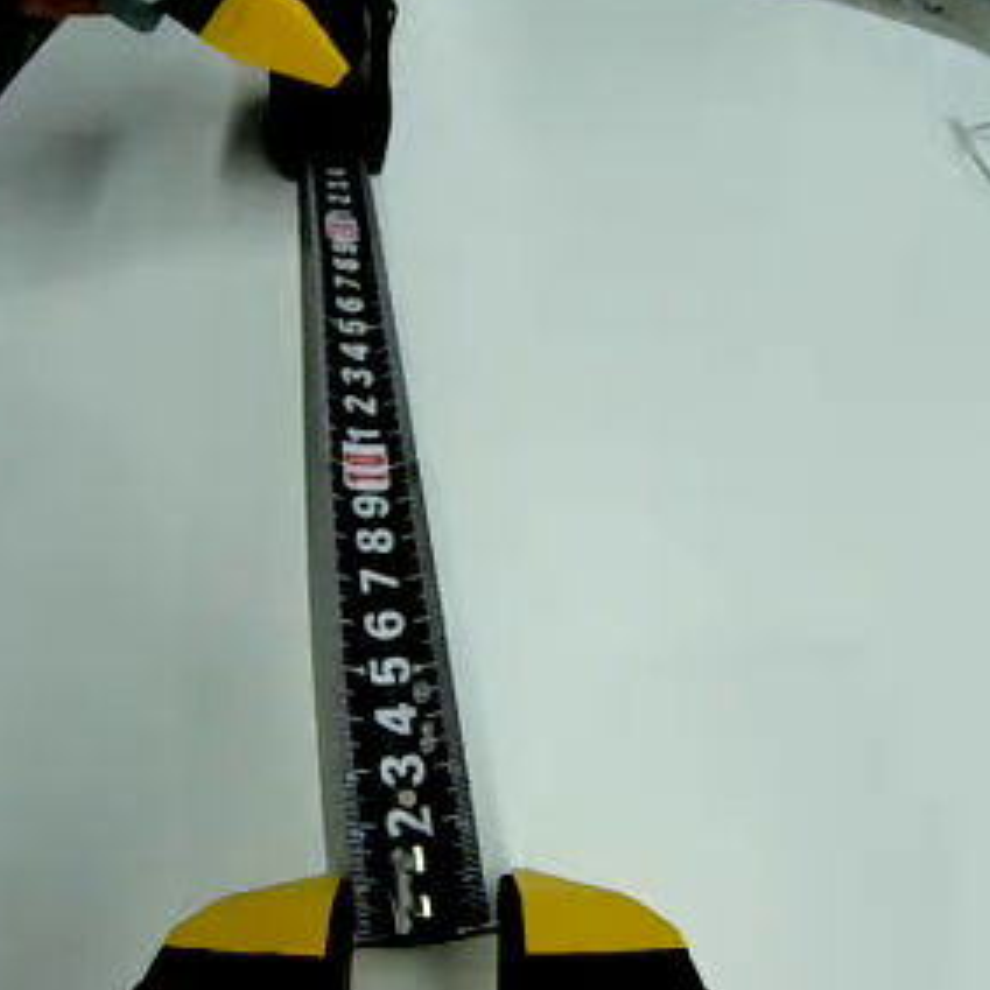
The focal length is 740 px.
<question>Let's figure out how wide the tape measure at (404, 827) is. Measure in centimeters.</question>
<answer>The tape measure at (404, 827): about 2.6 cm.</answer>
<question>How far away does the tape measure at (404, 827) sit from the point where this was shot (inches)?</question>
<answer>I'd say 4.8 in.</answer>
